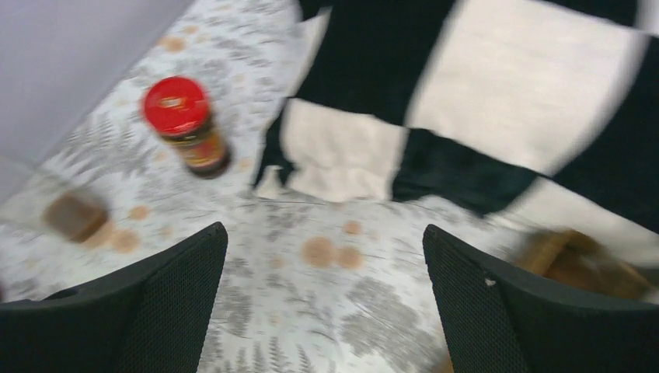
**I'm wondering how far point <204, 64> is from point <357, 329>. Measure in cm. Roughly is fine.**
Between point <357, 329> and point <204, 64>, the distance is 44 cm.

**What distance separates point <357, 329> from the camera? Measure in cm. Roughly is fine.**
The estimated depth of point <357, 329> from the camera is 39 cm.

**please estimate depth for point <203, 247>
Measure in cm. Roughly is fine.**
Relative to the camera, point <203, 247> sits at a depth of 12 cm.

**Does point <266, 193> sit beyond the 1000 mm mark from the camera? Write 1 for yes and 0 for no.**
0

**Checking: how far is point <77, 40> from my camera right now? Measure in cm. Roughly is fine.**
Point <77, 40> appears at a camera distance of 45 cm.

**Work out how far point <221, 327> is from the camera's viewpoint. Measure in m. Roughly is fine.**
From where the picture was taken, point <221, 327> is about 0.38 m away.

